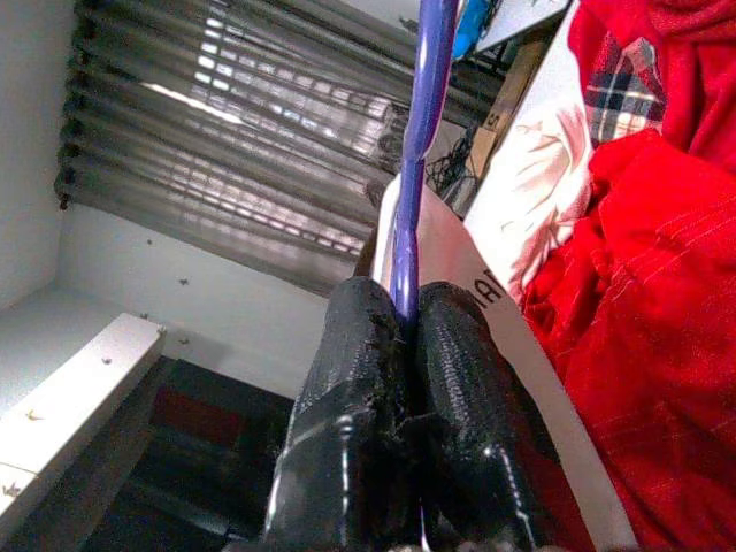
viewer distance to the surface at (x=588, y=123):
40.4 centimetres.
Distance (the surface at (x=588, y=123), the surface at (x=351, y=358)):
41.5 centimetres.
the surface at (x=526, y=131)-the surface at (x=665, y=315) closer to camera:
The surface at (x=665, y=315).
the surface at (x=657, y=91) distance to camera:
33.5 centimetres.
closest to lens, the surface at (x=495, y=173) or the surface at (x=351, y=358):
The surface at (x=351, y=358).
